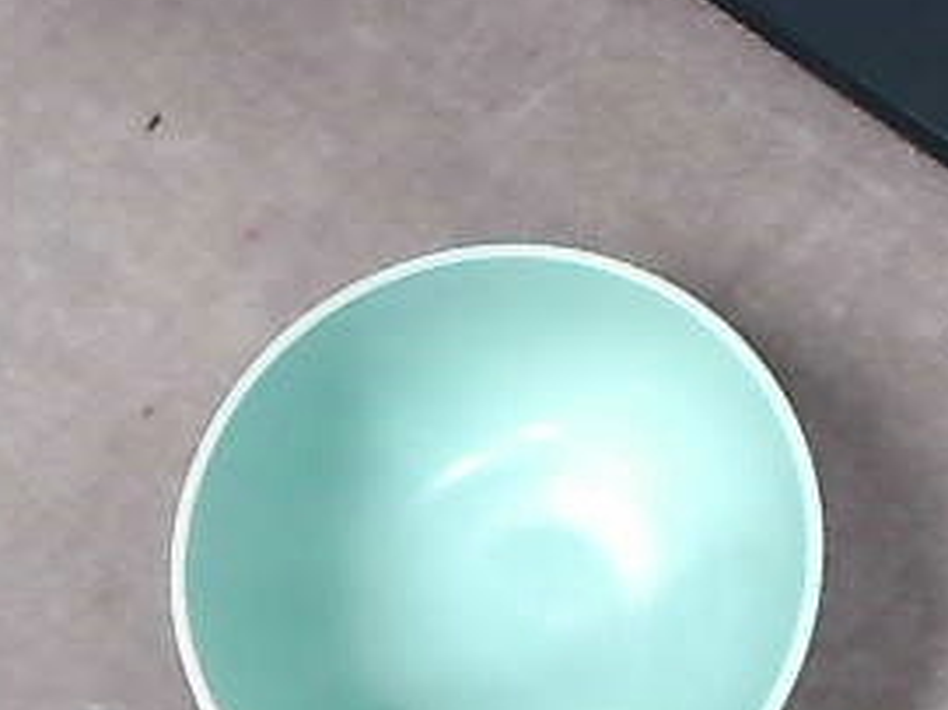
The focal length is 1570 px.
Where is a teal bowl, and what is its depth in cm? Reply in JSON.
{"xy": [501, 526], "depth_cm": 33.3}
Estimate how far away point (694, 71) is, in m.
0.36
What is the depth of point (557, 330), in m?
0.32
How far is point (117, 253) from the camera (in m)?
0.39
